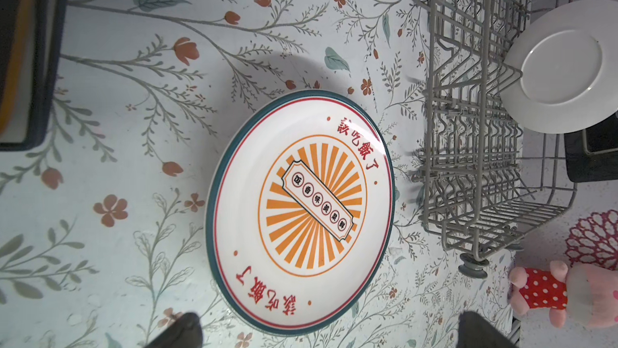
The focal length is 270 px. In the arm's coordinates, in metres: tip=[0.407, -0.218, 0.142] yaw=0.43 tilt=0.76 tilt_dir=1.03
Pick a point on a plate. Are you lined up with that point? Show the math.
Plate: pixel (301, 196)
Where the gripper would land if lowered vertically: (238, 245)
Gap right in the image ≈ 0.051 m
Gap up in the image ≈ 0.025 m
Image right, in the arm's axes = (cos(yaw), sin(yaw)) = (cos(0.43), sin(0.43)) = (0.909, 0.417)
Image up, in the arm's axes = (-sin(yaw), cos(yaw)) = (-0.417, 0.909)
Move = gap right × image right + gap up × image up = 0.051 × (0.909, 0.417) + 0.025 × (-0.417, 0.909) = (0.036, 0.044) m
Goal = tip + move = (0.407, -0.218) + (0.036, 0.044) = (0.443, -0.174) m
Distance to move = √(0.036² + 0.044²) = 0.057 m
Lined up (within 0.02 m)? 0.057 ≥ 0.02, so no
